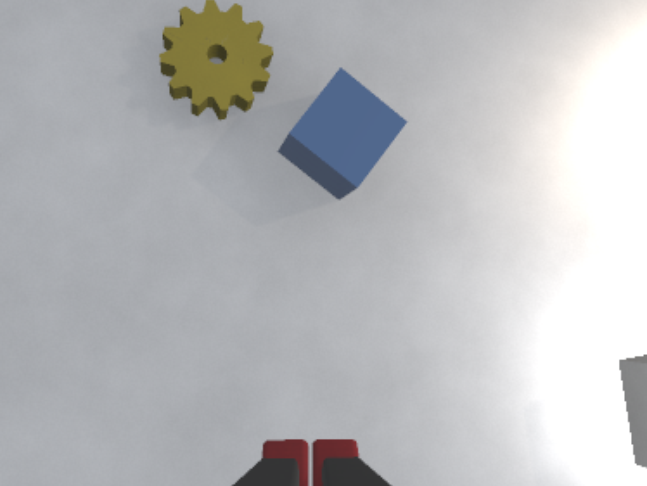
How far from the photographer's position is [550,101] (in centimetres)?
30.0

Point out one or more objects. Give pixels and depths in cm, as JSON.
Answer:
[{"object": "cube", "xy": [341, 135], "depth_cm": 24.9}, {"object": "gear", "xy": [222, 45], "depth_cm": 26.0}]

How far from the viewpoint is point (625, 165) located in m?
0.30

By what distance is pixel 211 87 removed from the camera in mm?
258

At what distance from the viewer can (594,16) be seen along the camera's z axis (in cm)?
30.7

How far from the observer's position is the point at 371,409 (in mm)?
274

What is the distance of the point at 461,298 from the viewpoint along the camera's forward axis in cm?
28.5

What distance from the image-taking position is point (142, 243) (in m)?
0.26

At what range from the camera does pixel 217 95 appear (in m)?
0.26
